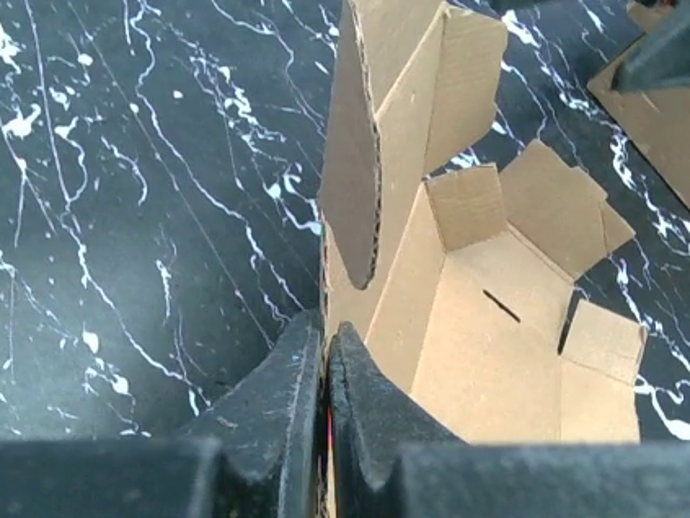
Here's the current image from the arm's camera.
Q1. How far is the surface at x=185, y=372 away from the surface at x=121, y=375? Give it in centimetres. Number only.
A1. 2.6

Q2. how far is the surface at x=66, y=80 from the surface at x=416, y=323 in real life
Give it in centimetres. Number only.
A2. 21.0

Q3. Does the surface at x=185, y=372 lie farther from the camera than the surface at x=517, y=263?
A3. no

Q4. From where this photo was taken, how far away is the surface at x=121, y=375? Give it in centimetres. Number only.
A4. 25.7

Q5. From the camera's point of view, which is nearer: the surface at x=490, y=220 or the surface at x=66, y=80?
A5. surface at x=66, y=80

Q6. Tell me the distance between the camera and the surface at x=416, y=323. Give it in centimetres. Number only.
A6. 30.9

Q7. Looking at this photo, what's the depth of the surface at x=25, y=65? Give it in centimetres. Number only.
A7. 30.5

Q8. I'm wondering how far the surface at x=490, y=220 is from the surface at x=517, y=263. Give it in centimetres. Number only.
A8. 3.9

